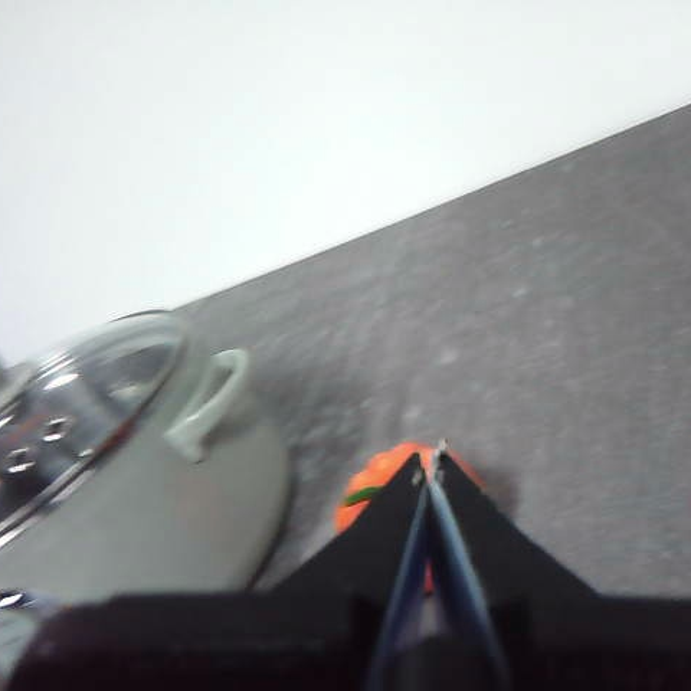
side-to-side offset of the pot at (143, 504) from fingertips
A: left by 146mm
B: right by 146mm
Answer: A
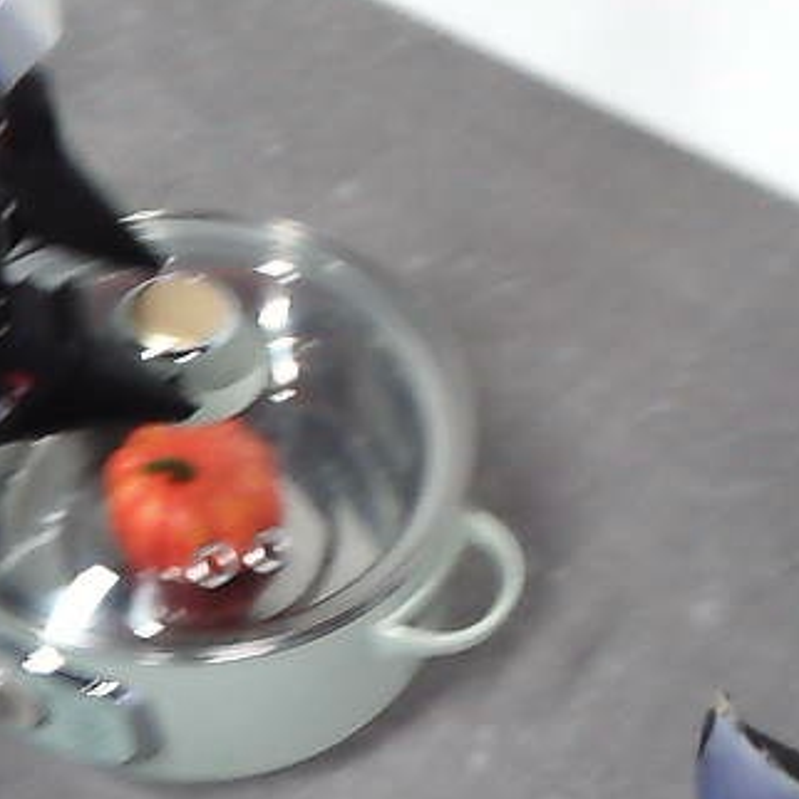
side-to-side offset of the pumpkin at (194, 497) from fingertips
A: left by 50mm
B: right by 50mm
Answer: A
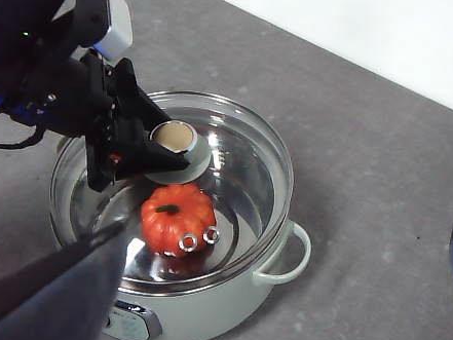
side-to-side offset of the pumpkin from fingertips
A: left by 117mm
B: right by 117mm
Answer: A
